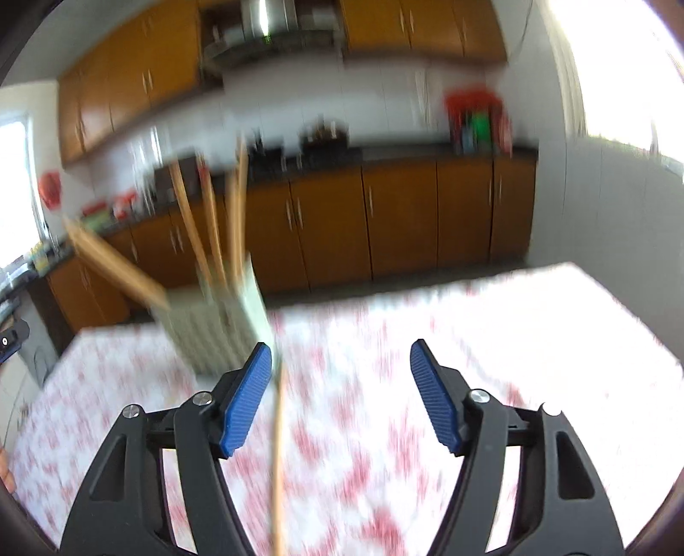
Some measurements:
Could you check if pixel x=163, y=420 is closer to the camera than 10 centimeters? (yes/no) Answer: Yes
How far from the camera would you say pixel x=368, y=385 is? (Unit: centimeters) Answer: Approximately 29.9 centimeters
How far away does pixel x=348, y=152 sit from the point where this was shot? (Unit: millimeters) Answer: Approximately 1637 millimeters
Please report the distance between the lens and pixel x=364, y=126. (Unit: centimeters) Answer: Approximately 167.1 centimeters
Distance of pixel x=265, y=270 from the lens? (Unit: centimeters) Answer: Approximately 153.9 centimeters
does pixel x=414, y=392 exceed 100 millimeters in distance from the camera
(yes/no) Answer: Yes
